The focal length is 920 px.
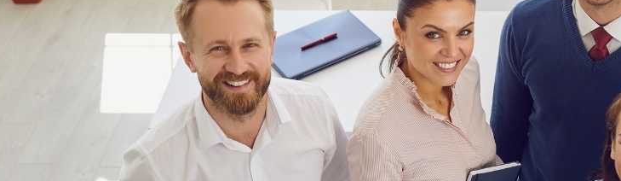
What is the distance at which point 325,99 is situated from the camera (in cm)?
228

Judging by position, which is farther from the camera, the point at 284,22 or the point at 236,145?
the point at 284,22

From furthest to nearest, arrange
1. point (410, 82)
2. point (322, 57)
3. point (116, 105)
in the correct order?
point (116, 105) → point (322, 57) → point (410, 82)

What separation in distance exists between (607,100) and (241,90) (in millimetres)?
823

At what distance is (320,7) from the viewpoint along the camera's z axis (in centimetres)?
407

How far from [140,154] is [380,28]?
1494mm

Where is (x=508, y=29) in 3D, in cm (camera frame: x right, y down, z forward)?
(48, -15, 222)

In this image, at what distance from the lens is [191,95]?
318 centimetres

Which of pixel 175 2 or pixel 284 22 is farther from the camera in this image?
pixel 175 2

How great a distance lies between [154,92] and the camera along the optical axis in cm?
453

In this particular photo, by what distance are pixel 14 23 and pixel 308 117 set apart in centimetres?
345

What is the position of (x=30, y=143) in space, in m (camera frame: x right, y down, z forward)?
(-1.23, 0.24, 4.31)

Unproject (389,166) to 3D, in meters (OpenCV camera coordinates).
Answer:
(0.17, 0.17, 2.01)

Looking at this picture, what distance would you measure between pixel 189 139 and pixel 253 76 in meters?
0.22

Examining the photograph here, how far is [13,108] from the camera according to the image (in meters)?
4.55

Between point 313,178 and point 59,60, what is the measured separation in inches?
116

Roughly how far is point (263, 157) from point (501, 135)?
63cm

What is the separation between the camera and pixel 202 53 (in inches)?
80.3

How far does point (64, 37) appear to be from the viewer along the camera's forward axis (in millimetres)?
5076

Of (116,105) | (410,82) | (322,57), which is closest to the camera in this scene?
(410,82)

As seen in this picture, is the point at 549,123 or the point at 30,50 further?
the point at 30,50

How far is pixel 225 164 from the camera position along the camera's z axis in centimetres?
214

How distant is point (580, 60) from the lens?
2039 mm
